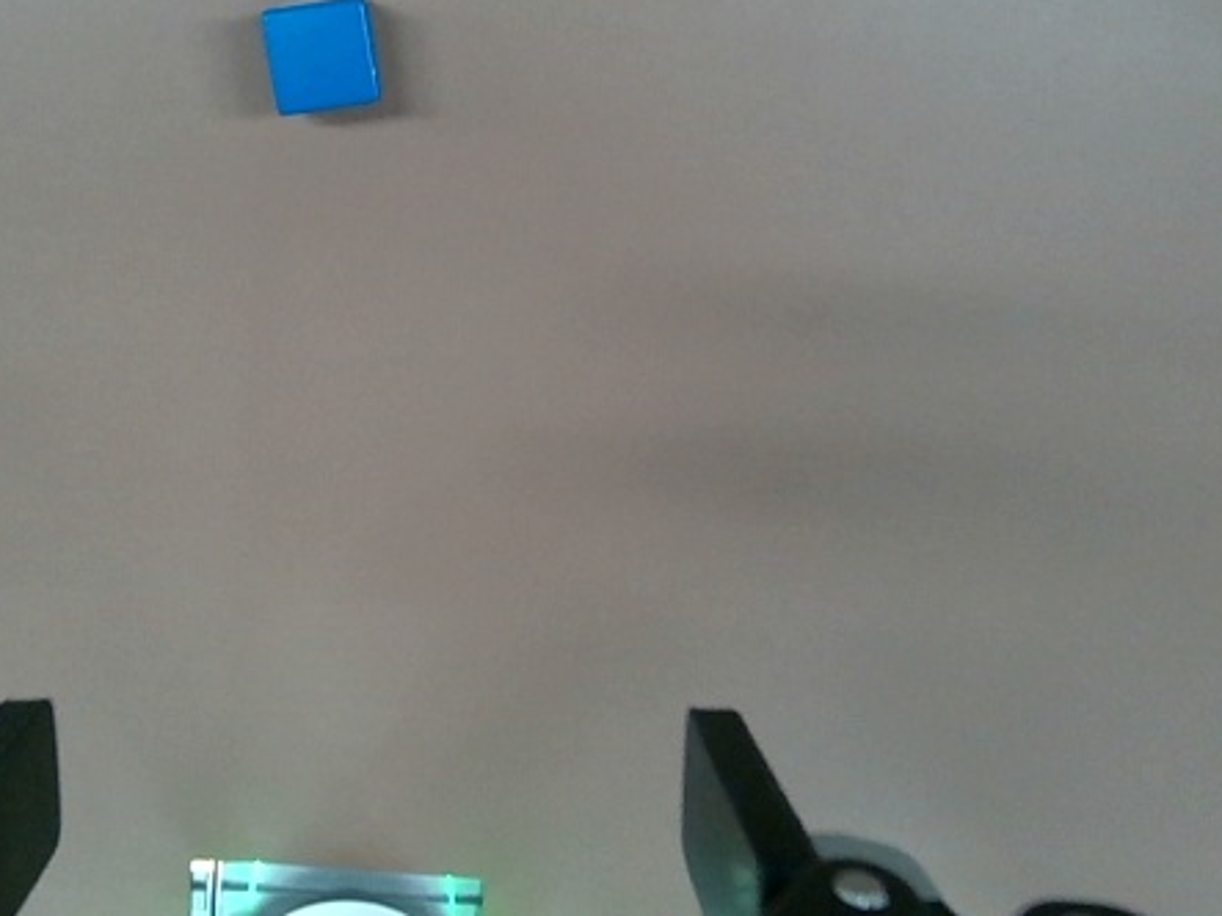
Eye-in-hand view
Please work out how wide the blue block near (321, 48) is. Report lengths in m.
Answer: 0.053 metres.
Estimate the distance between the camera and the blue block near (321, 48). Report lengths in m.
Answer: 0.507 metres.
